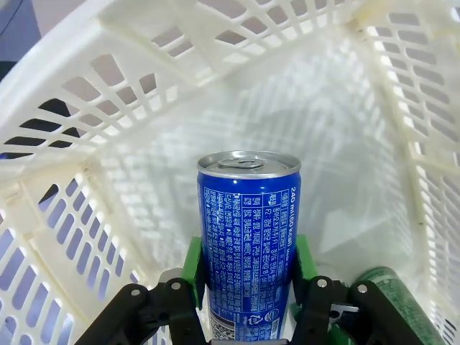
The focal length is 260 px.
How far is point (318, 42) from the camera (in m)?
0.158
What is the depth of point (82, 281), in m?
0.132
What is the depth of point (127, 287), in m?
0.097
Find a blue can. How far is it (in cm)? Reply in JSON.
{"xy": [249, 242], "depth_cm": 10.9}
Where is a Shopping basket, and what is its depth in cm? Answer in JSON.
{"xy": [87, 94], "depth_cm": 8.2}
